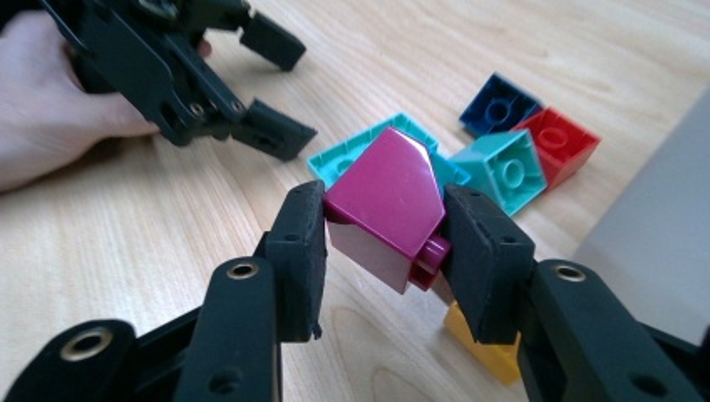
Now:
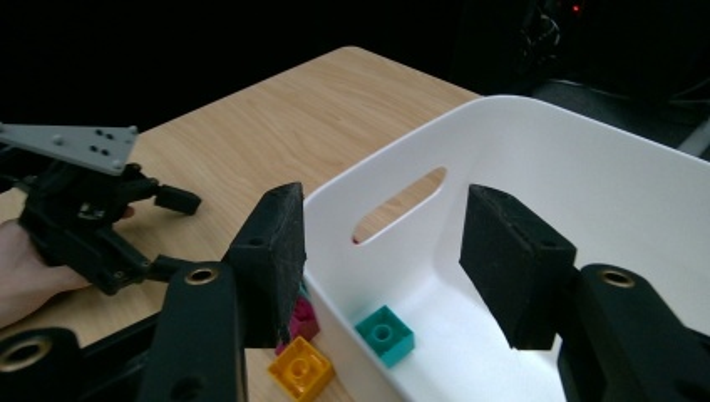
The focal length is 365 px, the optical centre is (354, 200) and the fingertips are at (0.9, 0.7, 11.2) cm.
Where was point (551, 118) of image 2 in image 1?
out of view
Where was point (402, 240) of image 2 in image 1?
out of view
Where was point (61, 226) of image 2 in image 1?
[107, 4]
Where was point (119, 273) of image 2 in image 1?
[197, 108]
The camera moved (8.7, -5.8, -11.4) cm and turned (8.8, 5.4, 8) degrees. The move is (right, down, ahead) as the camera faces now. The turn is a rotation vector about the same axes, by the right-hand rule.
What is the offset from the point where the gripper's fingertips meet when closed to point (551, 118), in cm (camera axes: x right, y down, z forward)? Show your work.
Match in image 1: out of view, so can't triangulate
Depth by eye ≈ 21.8 cm
Right of the camera ≈ 11.9 cm
Down from the camera ≈ -5.0 cm
From the fingertips = (right, down, depth) − fingertips = (11.9, -5.0, 21.8) − (0.9, 0.7, 11.2) = (11.0, -5.7, 10.6) cm
Is that point where the fingertips would close? no
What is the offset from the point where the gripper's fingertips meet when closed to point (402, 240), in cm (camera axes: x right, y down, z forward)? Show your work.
Match in image 1: out of view, so can't triangulate
Depth by eye ≈ 25.6 cm
Right of the camera = (x − centre x) × depth / focal length = (402 − 354) × 25.6 / 365 = 3.4 cm
Down from the camera = (y − centre y) × depth / focal length = (240 − 200) × 25.6 / 365 = 2.8 cm
From the fingertips = (right, down, depth) − fingertips = (3.4, 2.8, 25.6) − (0.9, 0.7, 11.2) = (2.5, 2.1, 14.4) cm
Is that point where the fingertips would close? no
